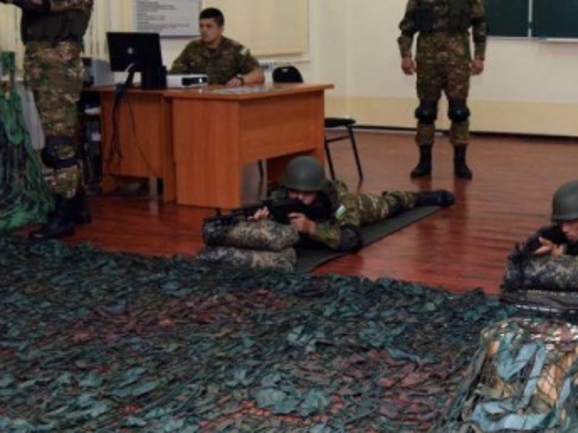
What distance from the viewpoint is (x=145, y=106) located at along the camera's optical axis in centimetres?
692

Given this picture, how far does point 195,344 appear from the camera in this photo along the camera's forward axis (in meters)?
3.82

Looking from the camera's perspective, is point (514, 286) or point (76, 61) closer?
point (514, 286)

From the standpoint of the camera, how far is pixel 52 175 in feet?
19.6

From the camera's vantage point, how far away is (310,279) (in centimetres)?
466

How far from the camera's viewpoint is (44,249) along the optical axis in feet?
17.5

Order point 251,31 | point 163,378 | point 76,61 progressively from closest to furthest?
1. point 163,378
2. point 76,61
3. point 251,31

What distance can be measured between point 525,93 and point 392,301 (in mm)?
6855

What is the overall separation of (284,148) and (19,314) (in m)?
2.92

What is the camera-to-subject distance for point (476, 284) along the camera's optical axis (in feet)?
15.2

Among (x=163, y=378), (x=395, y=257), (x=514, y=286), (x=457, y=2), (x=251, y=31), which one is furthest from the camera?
(x=251, y=31)

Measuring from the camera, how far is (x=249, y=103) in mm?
6415

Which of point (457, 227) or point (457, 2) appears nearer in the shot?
point (457, 227)

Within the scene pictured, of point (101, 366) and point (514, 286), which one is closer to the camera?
point (101, 366)

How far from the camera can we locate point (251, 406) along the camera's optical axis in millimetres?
3260

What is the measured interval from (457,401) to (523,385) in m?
0.18

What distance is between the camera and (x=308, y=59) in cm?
1134

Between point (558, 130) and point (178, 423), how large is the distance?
26.8 ft

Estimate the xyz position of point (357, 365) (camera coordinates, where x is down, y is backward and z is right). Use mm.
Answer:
(506, -3521, 236)

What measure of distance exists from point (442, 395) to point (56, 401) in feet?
3.93

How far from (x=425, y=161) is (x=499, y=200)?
46.0 inches

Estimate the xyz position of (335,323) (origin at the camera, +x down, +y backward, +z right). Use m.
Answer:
(0.41, -3.95, 0.18)

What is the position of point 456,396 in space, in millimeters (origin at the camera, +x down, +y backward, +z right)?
(477, -2697, 443)
